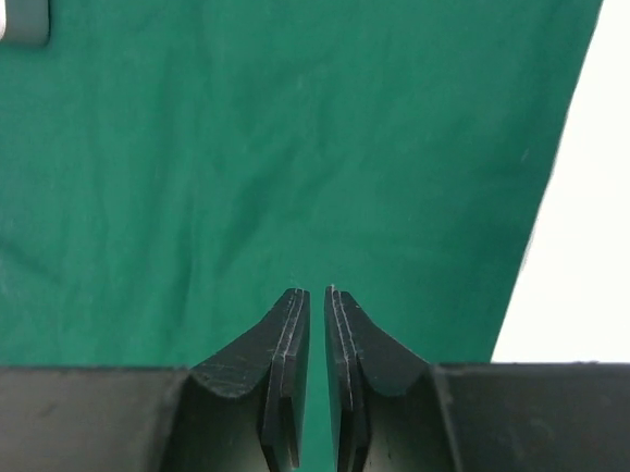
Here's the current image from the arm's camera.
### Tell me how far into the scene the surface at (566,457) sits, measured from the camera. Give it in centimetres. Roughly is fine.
Its depth is about 3 centimetres.

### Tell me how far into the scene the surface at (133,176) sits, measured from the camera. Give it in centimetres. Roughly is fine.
Its depth is about 28 centimetres.

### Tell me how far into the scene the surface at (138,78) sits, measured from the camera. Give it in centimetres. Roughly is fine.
Its depth is about 26 centimetres.

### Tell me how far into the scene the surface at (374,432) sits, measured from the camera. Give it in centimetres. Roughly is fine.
Its depth is about 5 centimetres.

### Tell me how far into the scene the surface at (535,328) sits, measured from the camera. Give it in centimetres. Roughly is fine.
Its depth is about 21 centimetres.

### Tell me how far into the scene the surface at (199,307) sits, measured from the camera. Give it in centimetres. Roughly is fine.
Its depth is about 28 centimetres.

